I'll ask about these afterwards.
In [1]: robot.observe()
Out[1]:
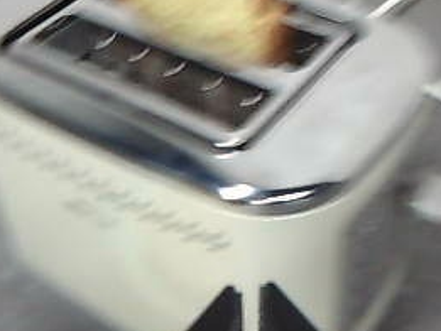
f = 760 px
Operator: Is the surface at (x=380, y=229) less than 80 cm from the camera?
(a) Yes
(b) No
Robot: a
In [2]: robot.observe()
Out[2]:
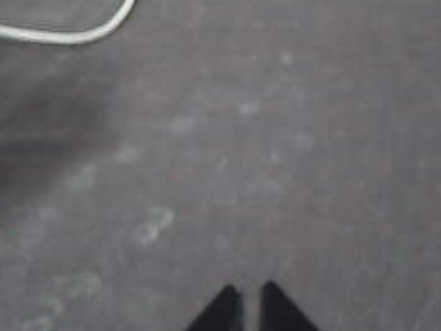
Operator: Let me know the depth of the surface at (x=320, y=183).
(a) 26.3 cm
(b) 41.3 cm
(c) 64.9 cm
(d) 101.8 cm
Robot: b
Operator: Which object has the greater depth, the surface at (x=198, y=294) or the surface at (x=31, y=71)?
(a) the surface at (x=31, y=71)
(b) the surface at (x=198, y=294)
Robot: a
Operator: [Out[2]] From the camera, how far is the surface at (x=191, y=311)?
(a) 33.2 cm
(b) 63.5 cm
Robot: a
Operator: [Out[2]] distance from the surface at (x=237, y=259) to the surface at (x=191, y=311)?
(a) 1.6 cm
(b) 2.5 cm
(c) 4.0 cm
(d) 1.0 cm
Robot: c
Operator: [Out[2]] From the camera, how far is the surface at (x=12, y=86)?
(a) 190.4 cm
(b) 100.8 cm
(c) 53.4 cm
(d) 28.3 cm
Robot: c
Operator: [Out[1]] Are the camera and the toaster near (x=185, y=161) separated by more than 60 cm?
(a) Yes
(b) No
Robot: b
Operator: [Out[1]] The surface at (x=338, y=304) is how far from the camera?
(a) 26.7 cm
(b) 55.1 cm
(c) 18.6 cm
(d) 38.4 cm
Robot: d
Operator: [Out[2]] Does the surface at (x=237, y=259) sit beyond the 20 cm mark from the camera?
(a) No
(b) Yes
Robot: b
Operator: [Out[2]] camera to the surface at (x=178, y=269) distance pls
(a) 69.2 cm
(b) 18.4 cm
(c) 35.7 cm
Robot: c
